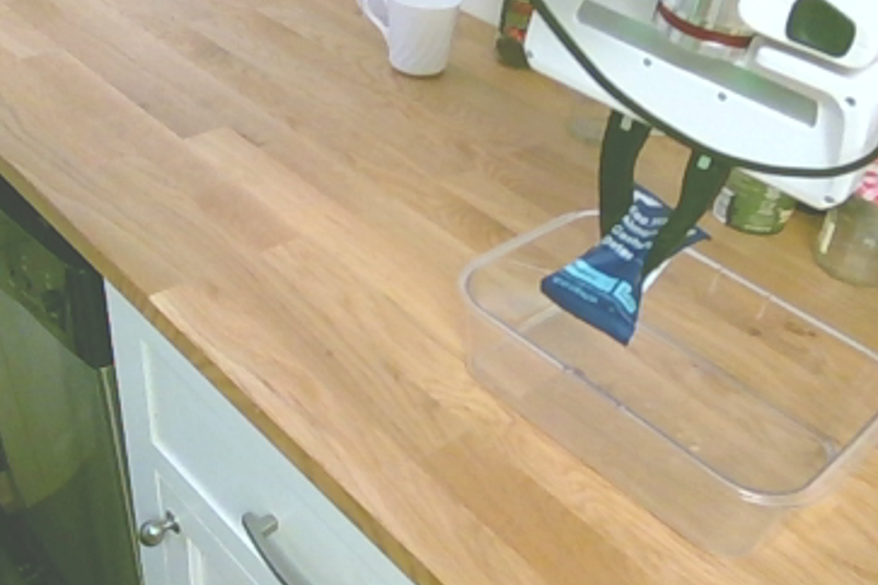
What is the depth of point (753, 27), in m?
0.44
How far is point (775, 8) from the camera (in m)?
0.43
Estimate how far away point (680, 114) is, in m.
0.51
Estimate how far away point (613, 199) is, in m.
0.57
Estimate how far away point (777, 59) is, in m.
0.45
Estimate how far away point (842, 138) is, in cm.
45.4
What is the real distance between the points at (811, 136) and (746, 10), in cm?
7.4
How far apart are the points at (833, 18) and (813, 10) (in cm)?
0.9
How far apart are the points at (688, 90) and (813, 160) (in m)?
0.07
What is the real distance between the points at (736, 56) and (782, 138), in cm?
4.8
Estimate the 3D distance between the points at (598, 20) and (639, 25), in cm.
2.5
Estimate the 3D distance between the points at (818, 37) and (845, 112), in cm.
4.0
